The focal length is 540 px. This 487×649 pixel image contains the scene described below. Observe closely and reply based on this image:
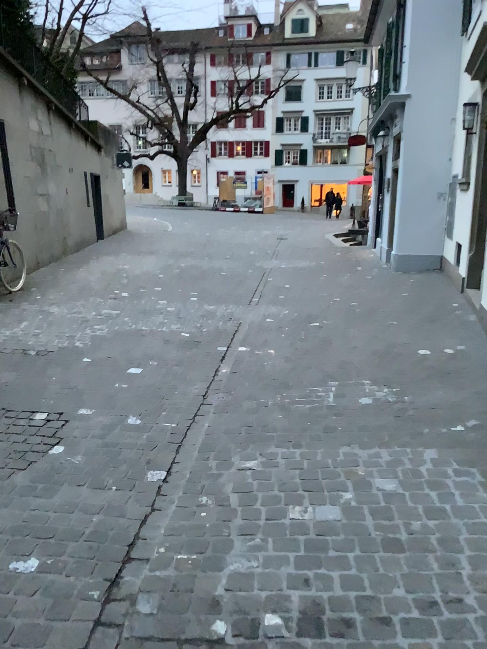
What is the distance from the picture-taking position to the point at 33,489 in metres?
2.48

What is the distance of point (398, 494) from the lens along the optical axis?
237 cm

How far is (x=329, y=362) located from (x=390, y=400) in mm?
837

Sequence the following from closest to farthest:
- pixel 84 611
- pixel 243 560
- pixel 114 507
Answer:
pixel 84 611 < pixel 243 560 < pixel 114 507

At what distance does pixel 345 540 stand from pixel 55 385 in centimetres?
244

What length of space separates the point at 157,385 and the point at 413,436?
1773mm

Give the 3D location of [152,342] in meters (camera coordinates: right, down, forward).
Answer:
(-0.81, 0.22, 4.81)

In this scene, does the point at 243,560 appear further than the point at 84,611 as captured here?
Yes

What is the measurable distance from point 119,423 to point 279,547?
146 centimetres

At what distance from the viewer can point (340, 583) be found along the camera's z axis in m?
1.86

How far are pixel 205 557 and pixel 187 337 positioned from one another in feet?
10.1

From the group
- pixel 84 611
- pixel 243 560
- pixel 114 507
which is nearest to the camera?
pixel 84 611

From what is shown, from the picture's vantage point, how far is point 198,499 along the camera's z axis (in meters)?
2.42

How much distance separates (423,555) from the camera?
198 centimetres

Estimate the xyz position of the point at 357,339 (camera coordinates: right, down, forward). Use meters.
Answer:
(1.01, 0.20, 4.70)

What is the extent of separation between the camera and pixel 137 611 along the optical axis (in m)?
1.79

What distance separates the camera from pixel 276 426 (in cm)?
314

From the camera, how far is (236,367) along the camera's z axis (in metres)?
4.15

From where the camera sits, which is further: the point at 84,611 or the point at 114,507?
the point at 114,507

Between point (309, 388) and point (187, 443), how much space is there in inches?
41.6

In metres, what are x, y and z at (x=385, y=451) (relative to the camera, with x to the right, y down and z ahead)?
(0.74, 0.69, 2.76)

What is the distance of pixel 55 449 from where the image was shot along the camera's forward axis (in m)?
2.87
